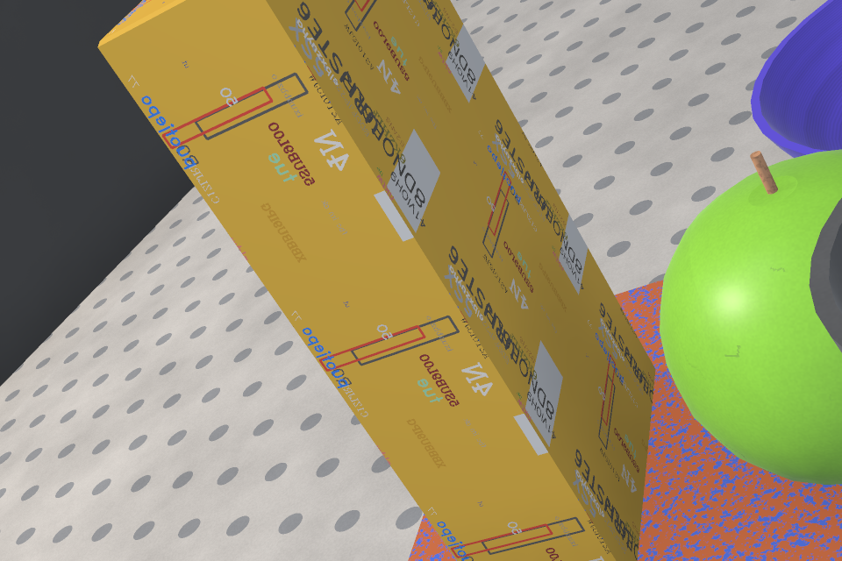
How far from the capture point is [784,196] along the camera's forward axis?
10.90 inches

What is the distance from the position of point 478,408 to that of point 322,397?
20.5cm

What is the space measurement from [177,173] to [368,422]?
1.816 ft

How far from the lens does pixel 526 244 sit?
1.052 feet

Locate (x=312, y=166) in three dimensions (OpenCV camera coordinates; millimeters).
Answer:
(-23, -24, 260)

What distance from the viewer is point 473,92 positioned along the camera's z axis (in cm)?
32.2

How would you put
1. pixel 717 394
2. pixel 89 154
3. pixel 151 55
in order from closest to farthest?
pixel 151 55 < pixel 717 394 < pixel 89 154

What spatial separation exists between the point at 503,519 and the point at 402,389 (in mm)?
44

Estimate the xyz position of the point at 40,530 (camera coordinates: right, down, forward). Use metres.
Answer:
(-0.157, 0.104, 0.518)

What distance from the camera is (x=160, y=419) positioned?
1.796ft

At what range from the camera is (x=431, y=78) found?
0.301 metres

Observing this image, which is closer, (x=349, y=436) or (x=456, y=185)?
(x=456, y=185)

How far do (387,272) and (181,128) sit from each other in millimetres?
53

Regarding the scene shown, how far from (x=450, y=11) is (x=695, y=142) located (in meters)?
0.200

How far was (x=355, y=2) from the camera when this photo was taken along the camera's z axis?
10.91 inches

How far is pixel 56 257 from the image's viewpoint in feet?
2.425

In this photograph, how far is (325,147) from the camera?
0.257 meters

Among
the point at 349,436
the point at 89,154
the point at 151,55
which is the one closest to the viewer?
the point at 151,55

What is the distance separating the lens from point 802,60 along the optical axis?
435 mm

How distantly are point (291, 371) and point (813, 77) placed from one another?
234mm

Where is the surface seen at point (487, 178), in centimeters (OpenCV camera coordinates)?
(1.6, -2.5, 31.2)

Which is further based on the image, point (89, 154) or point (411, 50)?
point (89, 154)

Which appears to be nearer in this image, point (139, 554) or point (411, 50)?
point (411, 50)
